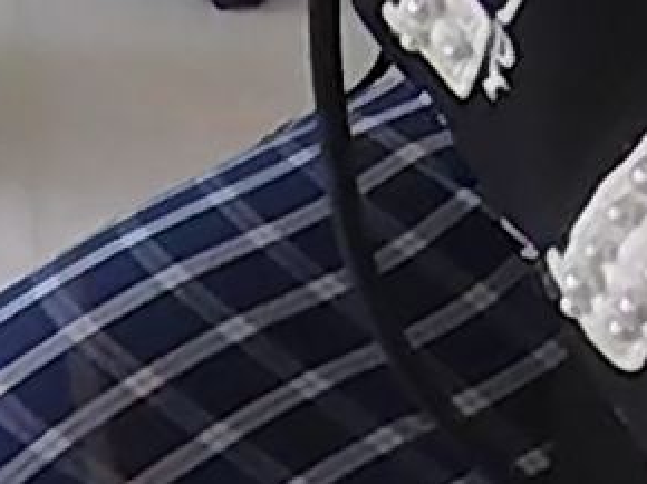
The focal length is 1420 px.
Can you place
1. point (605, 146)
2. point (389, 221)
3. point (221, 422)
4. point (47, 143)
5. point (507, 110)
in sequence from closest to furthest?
1. point (605, 146)
2. point (507, 110)
3. point (221, 422)
4. point (389, 221)
5. point (47, 143)

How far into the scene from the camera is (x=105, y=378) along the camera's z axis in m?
0.47

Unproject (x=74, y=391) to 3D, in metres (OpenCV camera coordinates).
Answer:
(-0.081, 0.049, 0.463)

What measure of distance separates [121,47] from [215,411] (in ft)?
4.37

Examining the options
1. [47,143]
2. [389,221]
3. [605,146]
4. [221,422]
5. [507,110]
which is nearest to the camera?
[605,146]

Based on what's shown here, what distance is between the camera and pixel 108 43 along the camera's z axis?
1741 millimetres

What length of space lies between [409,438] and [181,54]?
1347 mm

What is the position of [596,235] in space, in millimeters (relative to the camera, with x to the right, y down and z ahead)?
(57, -2, 303)

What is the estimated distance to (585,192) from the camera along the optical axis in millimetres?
309

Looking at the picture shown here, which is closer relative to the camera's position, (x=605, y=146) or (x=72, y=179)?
(x=605, y=146)

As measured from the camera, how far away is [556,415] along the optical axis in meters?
0.50

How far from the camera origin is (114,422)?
0.46m

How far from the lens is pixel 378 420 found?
1.574ft

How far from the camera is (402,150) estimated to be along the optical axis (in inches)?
21.12

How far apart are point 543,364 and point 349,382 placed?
70mm

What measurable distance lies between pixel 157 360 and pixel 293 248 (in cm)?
6.5

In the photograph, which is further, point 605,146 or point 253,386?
point 253,386

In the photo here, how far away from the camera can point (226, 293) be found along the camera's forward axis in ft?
1.60

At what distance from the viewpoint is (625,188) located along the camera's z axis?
286 millimetres

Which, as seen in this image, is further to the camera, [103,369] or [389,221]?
[389,221]

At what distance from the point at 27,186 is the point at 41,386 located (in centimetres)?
127.8

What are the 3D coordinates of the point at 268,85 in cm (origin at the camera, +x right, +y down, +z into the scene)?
(-6.9, -19.8, 179.9)

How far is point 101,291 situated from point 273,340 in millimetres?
63
